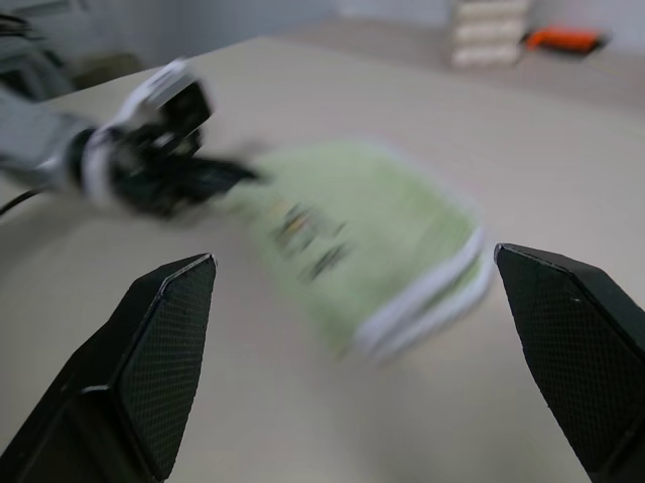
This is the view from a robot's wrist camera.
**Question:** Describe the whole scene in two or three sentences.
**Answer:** A light green cloth with white edges and a small printed design lies folded on a pale tabletop. A grey and white robot arm with a black gripper reaches in from the left, while two dark textured gripper fingers frame the view in the foreground. In the blurred background are a stack of whitish items and an orange-and-black object.

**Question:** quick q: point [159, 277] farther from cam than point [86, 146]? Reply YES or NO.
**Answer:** NO

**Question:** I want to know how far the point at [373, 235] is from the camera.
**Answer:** 0.272 m from the camera.

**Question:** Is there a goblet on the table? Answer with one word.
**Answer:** No

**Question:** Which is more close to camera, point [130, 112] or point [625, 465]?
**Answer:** It's point [625, 465].

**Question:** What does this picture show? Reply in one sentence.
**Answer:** A blurry view from between two black gripper fingers shows a folded light green cloth with white edging on a pale table, with another robot arm reaching toward it.

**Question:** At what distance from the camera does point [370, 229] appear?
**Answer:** The depth is 0.277 m.

